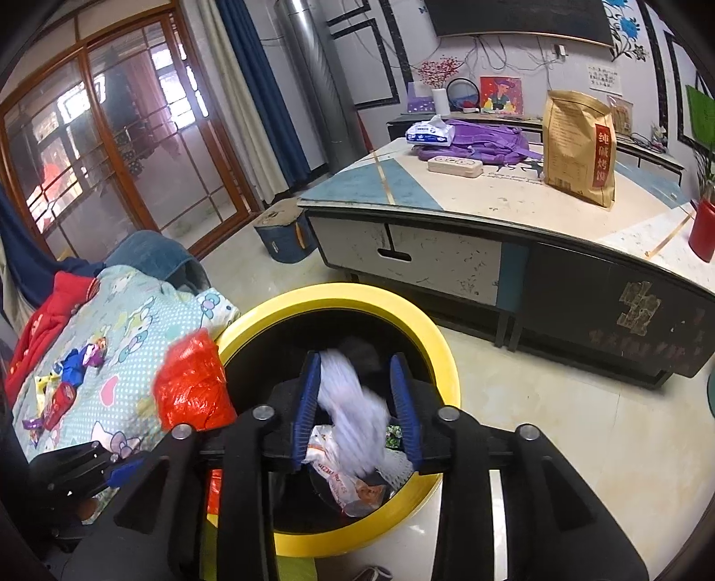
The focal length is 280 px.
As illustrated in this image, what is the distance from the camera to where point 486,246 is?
1.736 feet

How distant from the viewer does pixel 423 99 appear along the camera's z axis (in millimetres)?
1606

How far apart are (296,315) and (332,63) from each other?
2266mm

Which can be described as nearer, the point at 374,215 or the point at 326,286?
the point at 326,286

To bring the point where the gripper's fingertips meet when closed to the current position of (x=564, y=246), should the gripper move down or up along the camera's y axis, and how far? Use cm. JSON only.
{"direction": "up", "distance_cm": 12.4}

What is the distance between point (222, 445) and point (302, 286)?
1.17 m

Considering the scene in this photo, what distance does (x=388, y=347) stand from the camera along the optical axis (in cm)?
29.2

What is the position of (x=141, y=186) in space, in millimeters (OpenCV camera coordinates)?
(-1529, -769, 1407)

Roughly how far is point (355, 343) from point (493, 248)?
0.39 m

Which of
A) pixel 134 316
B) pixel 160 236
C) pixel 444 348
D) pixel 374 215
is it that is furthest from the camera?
pixel 160 236

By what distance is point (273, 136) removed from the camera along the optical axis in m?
1.80

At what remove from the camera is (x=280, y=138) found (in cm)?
184.3

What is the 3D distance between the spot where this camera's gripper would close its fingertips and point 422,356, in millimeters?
119

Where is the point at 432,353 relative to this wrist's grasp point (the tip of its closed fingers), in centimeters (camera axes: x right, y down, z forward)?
(6.2, 1.2, 8.3)

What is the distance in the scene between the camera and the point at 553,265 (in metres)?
0.44

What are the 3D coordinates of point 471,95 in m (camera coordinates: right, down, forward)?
(0.808, -1.373, 1.408)

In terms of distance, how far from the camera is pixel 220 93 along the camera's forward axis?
4.779ft

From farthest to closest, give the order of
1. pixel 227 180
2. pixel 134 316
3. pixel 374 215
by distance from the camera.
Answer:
pixel 227 180, pixel 374 215, pixel 134 316

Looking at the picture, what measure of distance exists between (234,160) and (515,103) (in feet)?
6.92

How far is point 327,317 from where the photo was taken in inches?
12.32

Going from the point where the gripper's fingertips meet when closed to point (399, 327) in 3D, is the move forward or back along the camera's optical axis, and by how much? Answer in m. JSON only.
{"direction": "forward", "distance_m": 0.129}

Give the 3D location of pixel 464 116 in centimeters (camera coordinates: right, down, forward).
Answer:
(67.3, -108.7, 133.6)

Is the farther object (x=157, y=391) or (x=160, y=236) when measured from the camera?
(x=160, y=236)

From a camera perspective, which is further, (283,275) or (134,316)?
(283,275)

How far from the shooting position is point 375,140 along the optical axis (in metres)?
2.21

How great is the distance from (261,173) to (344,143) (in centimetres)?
73.0

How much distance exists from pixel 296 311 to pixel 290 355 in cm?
6.8
